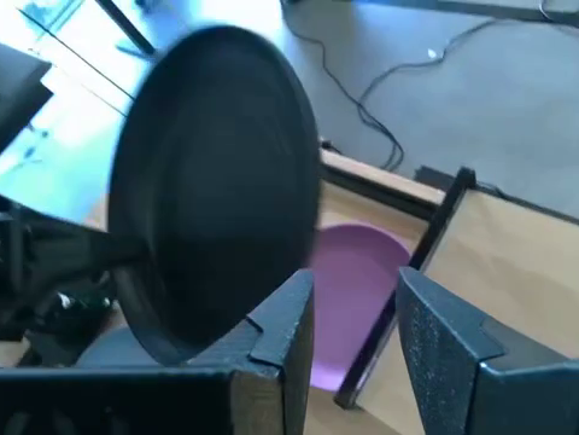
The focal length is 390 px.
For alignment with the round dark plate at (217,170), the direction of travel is left.
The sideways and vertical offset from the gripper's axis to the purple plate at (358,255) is 3.7cm to the right and 16.5cm down.
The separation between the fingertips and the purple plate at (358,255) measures 39.5cm.
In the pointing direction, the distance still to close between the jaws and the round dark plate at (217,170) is 14.8cm.
